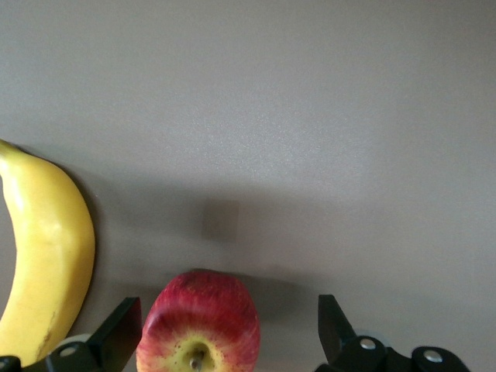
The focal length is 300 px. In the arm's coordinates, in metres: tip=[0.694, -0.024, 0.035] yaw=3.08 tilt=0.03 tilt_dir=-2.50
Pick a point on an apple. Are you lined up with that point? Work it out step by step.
Apple: at (200, 321)
Where the gripper would land: (232, 293)
Offset right in the image ≈ -0.017 m
Offset up in the image ≈ -0.008 m
Image right, in the arm's axes = (cos(yaw), sin(yaw)) = (cos(3.08), sin(3.08)) = (-0.998, 0.062)
Image up, in the arm's axes = (-sin(yaw), cos(yaw)) = (-0.062, -0.998)
Move = offset right × image right + offset up × image up = -0.017 × (-0.998, 0.062) + (-0.008) × (-0.062, -0.998) = (0.017, 0.007) m
Goal = tip + move = (0.694, -0.024) + (0.017, 0.007) = (0.711, -0.017) m
Length of the move = √(0.017² + 0.007²) = 0.018 m
Lined up (within 0.02 m)? 0.018 < 0.02, so yes
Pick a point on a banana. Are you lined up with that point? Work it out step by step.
Banana: at (43, 263)
Where the gripper would land: (232, 293)
Offset right in the image ≈ -0.110 m
Offset up in the image ≈ 0.021 m
Image right, in the arm's axes = (cos(yaw), sin(yaw)) = (cos(3.08), sin(3.08)) = (-0.998, 0.062)
Image up, in the arm's axes = (-sin(yaw), cos(yaw)) = (-0.062, -0.998)
Move = offset right × image right + offset up × image up = -0.110 × (-0.998, 0.062) + 0.021 × (-0.062, -0.998) = (0.108, -0.028) m
Goal = tip + move = (0.694, -0.024) + (0.108, -0.028) = (0.802, -0.052) m
Length of the move = √(0.108² + (-0.028)²) = 0.112 m
Lined up (within 0.02 m)? 0.112 ≥ 0.02, so no
